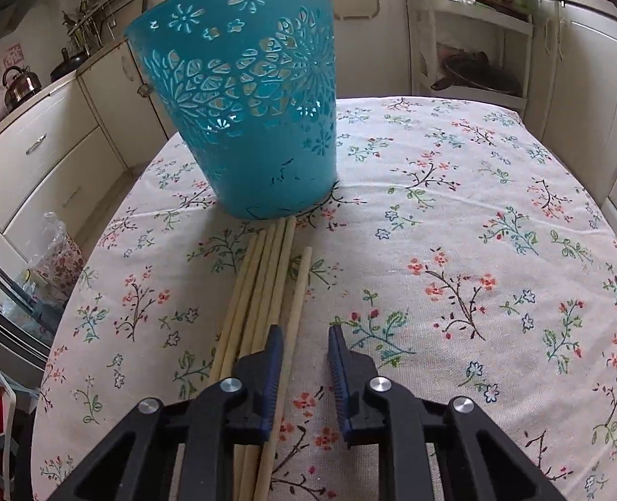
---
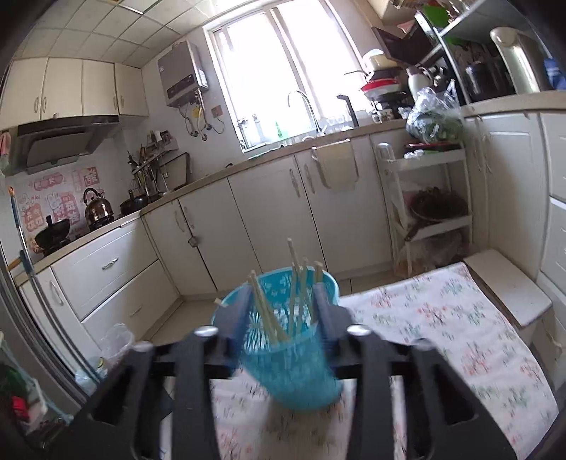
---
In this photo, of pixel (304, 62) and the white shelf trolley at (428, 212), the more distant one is pixel (304, 62).
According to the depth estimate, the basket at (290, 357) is 15.6 centimeters from the camera.
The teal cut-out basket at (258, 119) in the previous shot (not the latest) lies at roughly 12.9 centimeters from the camera.
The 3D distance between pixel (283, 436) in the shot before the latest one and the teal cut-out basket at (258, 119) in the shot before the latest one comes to 15.4 centimeters.
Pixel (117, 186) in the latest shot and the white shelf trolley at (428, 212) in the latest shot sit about 232.4 centimeters from each other.
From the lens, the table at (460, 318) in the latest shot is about 23.7 centimeters away.
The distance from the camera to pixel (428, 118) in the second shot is 57.0 centimeters.
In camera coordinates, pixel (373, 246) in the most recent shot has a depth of 105.4 centimeters.
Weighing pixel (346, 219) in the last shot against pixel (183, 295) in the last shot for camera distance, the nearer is pixel (346, 219) in the last shot.
